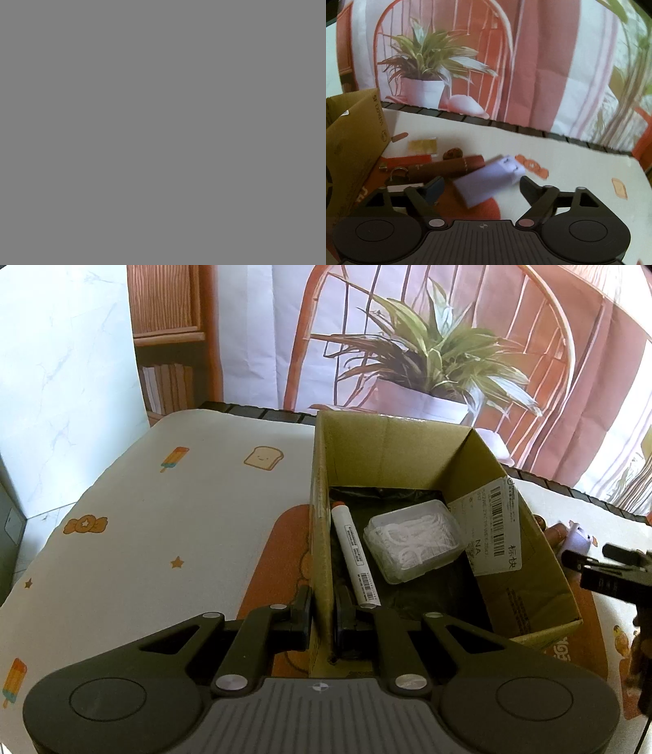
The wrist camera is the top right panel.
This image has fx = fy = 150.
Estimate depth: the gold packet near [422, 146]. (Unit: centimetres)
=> 24.4
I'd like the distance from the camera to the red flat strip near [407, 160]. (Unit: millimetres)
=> 206
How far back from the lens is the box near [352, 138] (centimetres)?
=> 14.4
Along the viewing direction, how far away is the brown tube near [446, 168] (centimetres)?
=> 18.5
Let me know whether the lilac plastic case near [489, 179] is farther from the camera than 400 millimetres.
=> no
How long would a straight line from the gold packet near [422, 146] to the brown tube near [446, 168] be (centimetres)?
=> 8.5
